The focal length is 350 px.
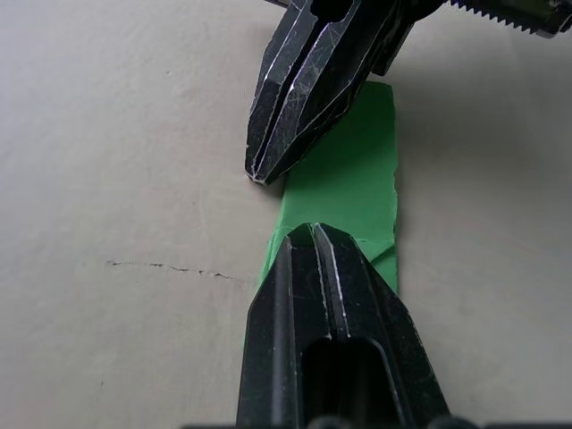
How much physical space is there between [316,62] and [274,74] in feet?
0.045

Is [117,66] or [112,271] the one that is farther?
[117,66]

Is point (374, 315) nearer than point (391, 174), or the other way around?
point (374, 315)

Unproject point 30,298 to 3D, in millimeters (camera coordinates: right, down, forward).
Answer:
(-65, 22, 89)

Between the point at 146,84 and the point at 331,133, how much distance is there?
0.072 m

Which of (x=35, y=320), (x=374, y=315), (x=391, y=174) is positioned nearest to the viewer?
(x=374, y=315)

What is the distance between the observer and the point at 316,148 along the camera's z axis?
0.118 m

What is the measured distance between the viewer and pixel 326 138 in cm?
12.0

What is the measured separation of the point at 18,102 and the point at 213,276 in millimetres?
91

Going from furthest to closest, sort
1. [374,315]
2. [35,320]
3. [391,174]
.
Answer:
1. [391,174]
2. [35,320]
3. [374,315]

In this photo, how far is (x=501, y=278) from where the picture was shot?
0.111 m

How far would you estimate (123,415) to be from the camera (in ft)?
0.259

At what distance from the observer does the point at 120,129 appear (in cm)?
12.0

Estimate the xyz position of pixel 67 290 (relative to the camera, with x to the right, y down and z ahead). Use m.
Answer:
(-0.057, 0.020, 0.091)

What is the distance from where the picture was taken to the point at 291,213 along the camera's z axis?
0.108m

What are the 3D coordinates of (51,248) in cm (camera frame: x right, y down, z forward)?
(-6.5, 0.9, 9.6)

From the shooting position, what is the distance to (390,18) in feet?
0.343

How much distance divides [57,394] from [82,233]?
0.041 m

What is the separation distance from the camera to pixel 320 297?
63 millimetres

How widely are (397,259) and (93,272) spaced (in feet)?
0.288

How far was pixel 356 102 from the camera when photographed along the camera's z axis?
0.419 ft

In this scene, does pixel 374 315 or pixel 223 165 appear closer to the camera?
pixel 374 315
